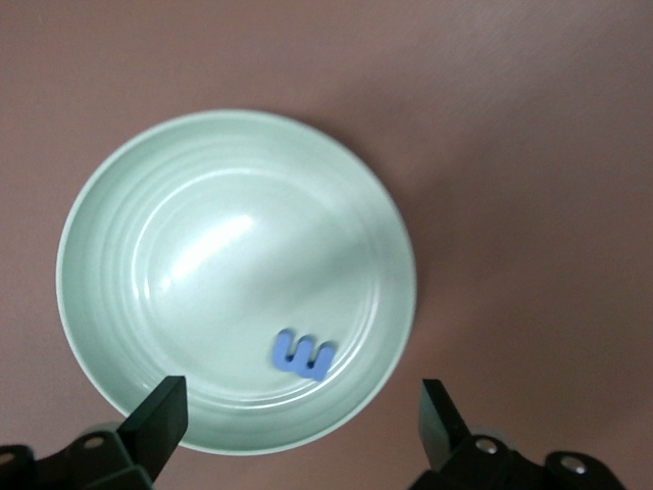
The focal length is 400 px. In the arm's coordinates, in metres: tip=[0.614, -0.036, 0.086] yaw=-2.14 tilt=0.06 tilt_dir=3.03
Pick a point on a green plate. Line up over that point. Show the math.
Green plate: at (205, 226)
Where the gripper would land: (309, 330)
Error right in the image ≈ -0.060 m
Error up in the image ≈ 0.066 m
Image right, in the arm's axes = (cos(yaw), sin(yaw)) = (cos(-2.14), sin(-2.14)) = (-0.539, -0.842)
Image up, in the arm's axes = (-sin(yaw), cos(yaw)) = (0.842, -0.539)
Move = error right × image right + error up × image up = -0.060 × (-0.539, -0.842) + 0.066 × (0.842, -0.539) = (0.088, 0.015) m
Target = tip + move = (0.614, -0.036) + (0.088, 0.015) = (0.702, -0.021) m
Length of the move = √(0.088² + 0.015²) = 0.089 m
Lined up before moving (within 0.02 m)? 0.089 ≥ 0.02, so no
